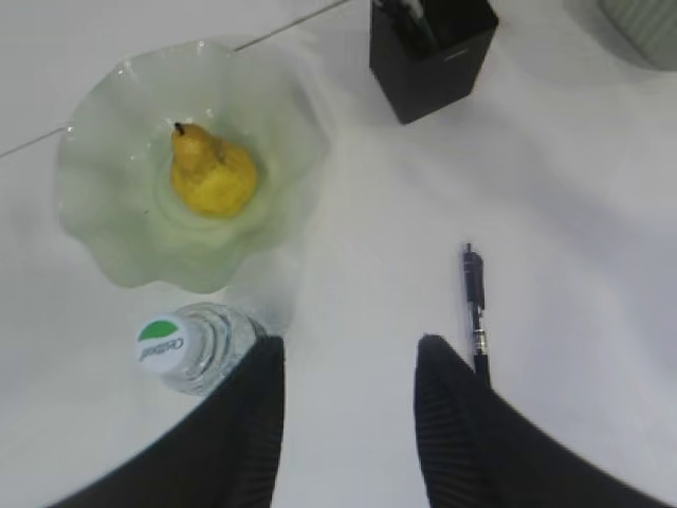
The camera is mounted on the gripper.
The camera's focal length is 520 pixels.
Measured from the camera, the surface at (214, 469) is 6.9cm away.
Seen from the camera, the surface at (638, 431) lies at a depth of 41.2cm.
The range from the camera to the surface at (467, 144) is 48.1cm.
